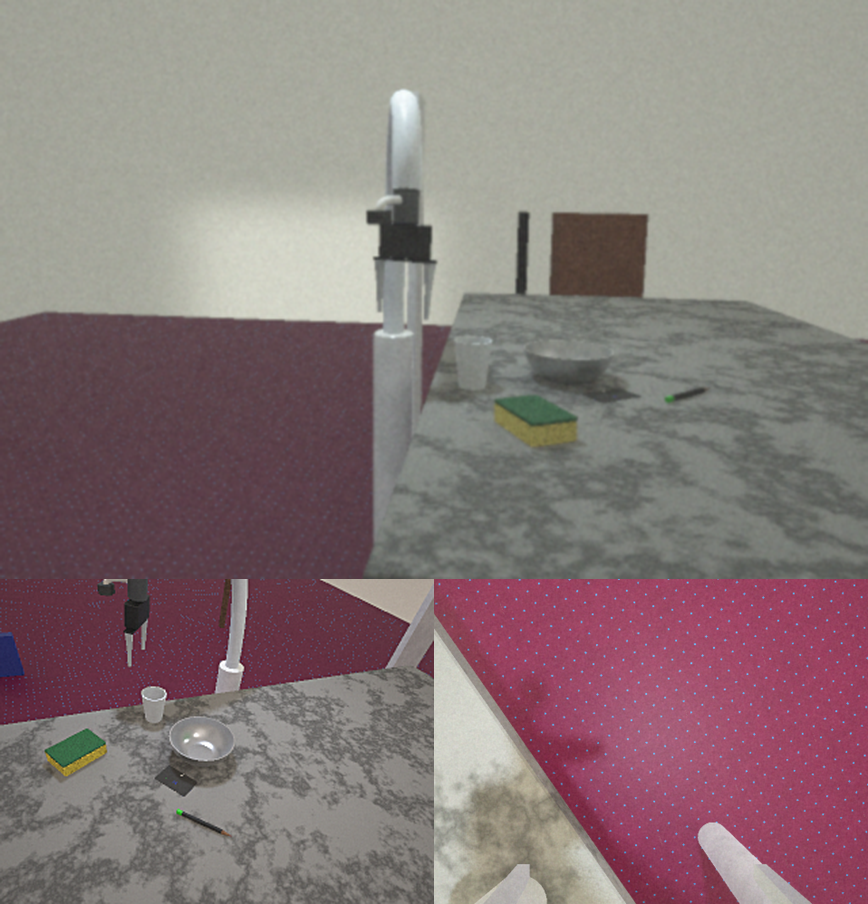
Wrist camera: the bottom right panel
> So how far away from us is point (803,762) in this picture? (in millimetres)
about 1056 millimetres
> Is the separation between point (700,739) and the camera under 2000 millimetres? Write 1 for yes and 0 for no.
1
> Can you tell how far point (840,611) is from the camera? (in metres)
about 1.049 metres
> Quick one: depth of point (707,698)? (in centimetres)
about 102.4 centimetres
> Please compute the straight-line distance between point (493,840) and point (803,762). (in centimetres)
about 98.0 centimetres
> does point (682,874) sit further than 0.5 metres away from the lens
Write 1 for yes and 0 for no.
1
